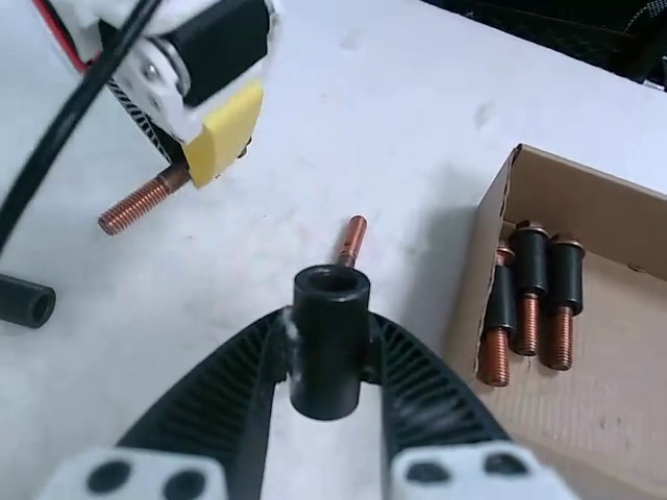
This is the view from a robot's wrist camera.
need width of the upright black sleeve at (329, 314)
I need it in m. 0.020 m
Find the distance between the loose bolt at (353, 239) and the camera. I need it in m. 0.241 m
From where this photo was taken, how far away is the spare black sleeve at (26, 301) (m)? 0.190 m
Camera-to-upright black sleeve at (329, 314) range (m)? 0.110 m
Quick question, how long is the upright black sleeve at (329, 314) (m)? 0.040 m
